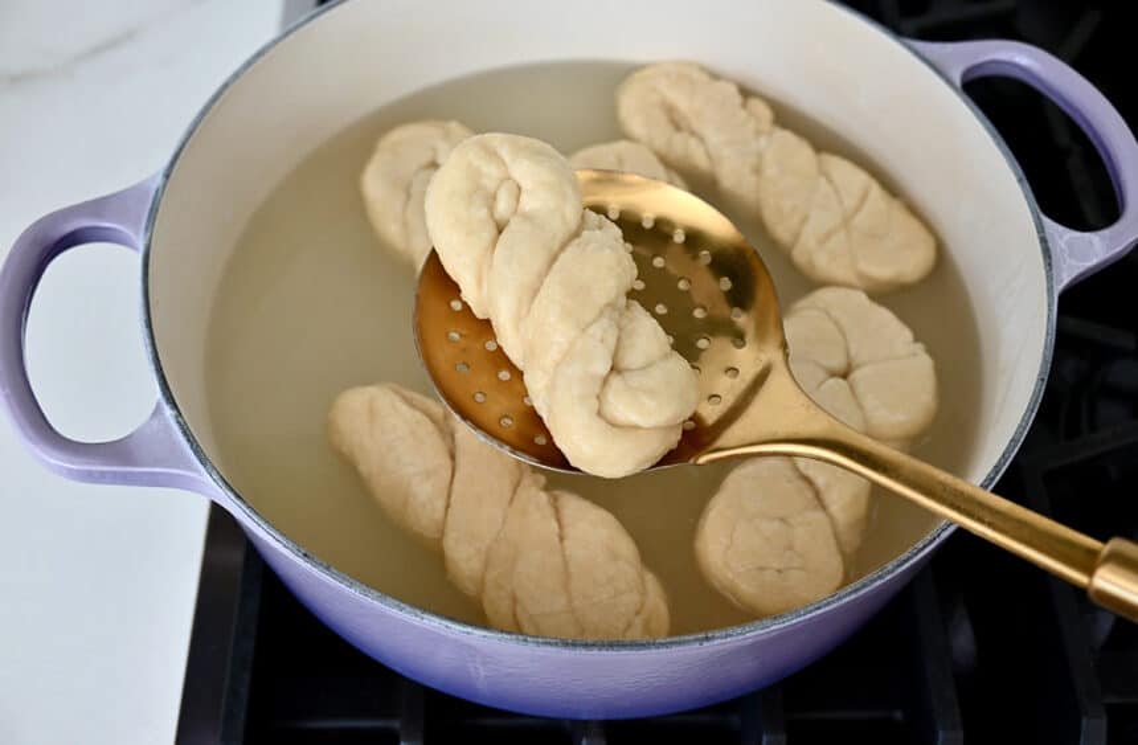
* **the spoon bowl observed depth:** 23.1 inches
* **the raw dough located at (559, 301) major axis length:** 4.4 inches
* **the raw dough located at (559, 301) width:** 1.9 inches
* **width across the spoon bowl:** 4.5 inches
